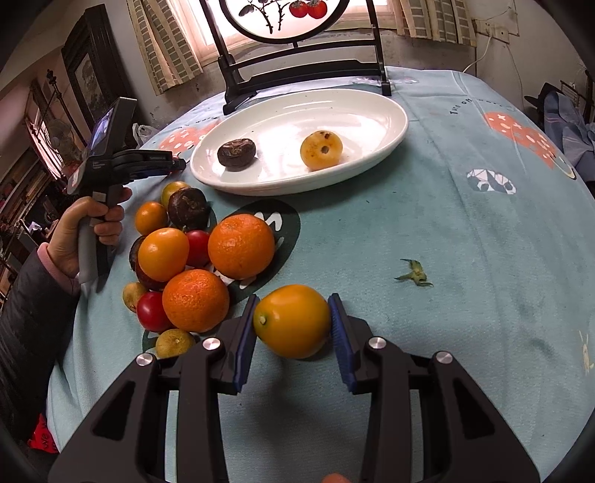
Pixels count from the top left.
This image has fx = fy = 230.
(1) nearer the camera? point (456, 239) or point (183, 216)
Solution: Point (456, 239)
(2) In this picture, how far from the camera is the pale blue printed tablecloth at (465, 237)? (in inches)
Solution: 5.0 in
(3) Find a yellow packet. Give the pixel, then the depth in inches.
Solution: Not in this picture
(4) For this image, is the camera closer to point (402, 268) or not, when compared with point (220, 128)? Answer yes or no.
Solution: Yes
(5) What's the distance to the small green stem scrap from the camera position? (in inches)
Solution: 4.9 in
